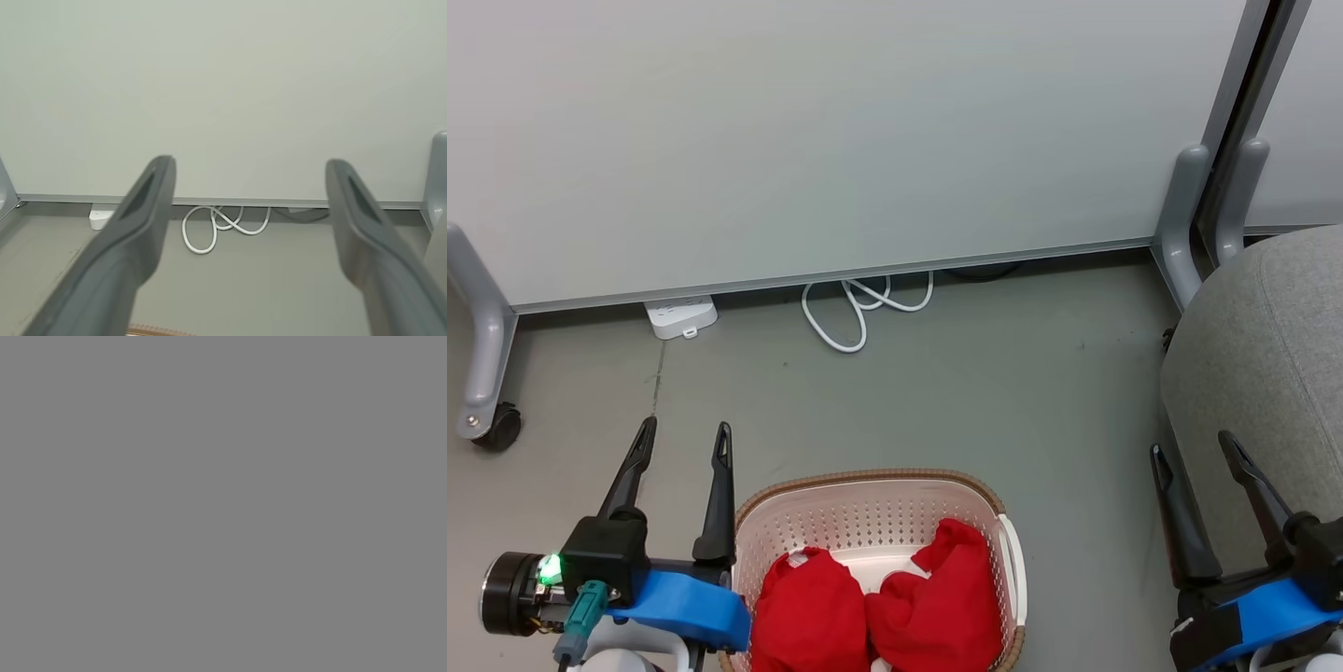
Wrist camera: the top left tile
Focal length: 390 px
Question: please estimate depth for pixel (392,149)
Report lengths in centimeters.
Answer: Its depth is about 70.2cm.

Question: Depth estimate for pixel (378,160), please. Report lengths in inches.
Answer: Around 28.3in.

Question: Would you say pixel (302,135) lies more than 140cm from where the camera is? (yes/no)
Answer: No.

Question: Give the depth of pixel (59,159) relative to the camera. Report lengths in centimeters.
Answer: That's 87.0cm.

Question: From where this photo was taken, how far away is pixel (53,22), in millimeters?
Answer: It's roughly 701mm from the lens.

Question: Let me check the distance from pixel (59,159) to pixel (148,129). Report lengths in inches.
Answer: About 9.3in, straight-line.

